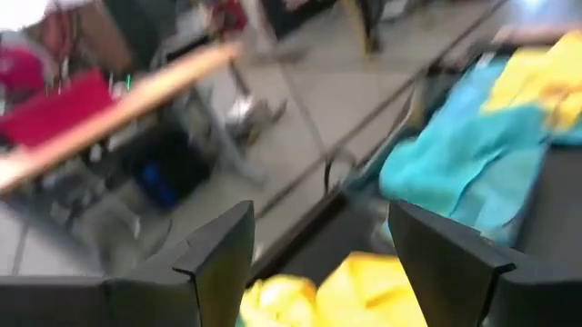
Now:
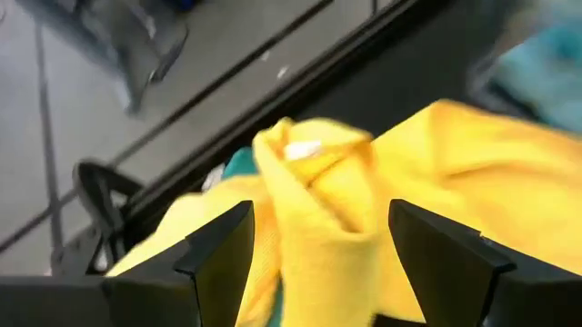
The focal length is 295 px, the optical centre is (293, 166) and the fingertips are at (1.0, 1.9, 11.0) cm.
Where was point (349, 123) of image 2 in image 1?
[298, 275]
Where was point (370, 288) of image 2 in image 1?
out of view
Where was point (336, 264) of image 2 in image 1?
out of view
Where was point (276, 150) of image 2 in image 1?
[255, 301]
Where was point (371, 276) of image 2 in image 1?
out of view
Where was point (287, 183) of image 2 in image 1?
[259, 319]
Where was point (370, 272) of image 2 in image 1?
out of view
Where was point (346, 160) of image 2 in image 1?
[297, 300]
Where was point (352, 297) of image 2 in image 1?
out of view
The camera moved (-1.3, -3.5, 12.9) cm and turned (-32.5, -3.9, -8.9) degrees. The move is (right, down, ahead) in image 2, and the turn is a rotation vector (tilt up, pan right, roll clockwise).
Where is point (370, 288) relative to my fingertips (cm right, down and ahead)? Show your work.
In image 1: out of view, so can't triangulate
Depth by eye ≈ 15.6 cm
Right of the camera = (x - centre x) · depth / focal length = (370 - 293) · 15.6 / 295 = 4.1 cm
Down from the camera = (y - centre y) · depth / focal length = (288 - 166) · 15.6 / 295 = 6.5 cm
From the fingertips = (right, down, depth) - fingertips = (4.1, 6.5, 15.6) - (1.0, 1.9, 11.0) = (3.1, 4.6, 4.6) cm
Would closing now pinch that exact spot? no
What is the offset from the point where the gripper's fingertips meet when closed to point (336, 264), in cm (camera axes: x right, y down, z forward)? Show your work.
In image 1: out of view, so can't triangulate
Depth by eye ≈ 14.6 cm
Right of the camera = (x - centre x) · depth / focal length = (336 - 293) · 14.6 / 295 = 2.1 cm
Down from the camera = (y - centre y) · depth / focal length = (264 - 166) · 14.6 / 295 = 4.9 cm
From the fingertips = (right, down, depth) - fingertips = (2.1, 4.9, 14.6) - (1.0, 1.9, 11.0) = (1.1, 3.0, 3.6) cm
Would closing now pinch that exact spot? no
